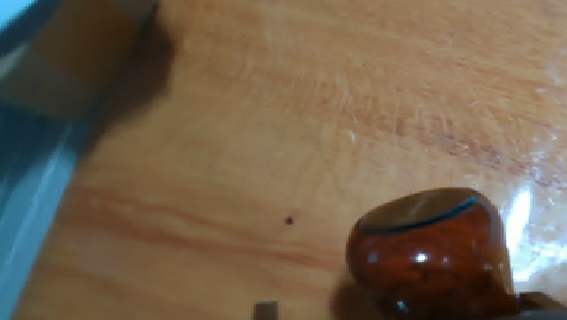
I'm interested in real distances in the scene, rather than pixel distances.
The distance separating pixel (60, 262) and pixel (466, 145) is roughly 24.6 cm.
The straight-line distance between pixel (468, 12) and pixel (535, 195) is 10.8 cm.
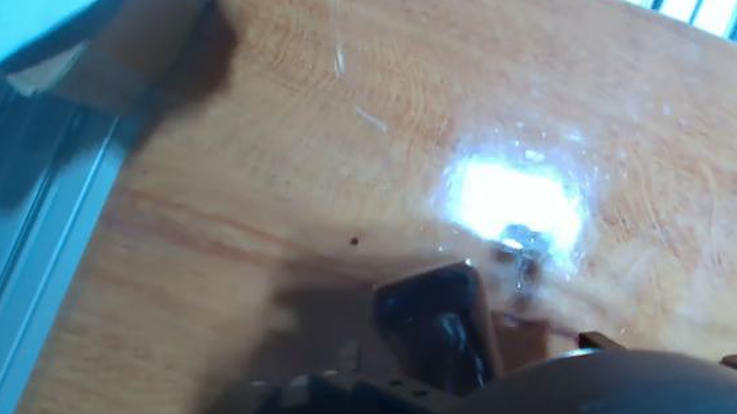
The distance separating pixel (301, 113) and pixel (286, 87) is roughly 1.7 cm.
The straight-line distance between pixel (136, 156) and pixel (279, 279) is 10.9 cm.
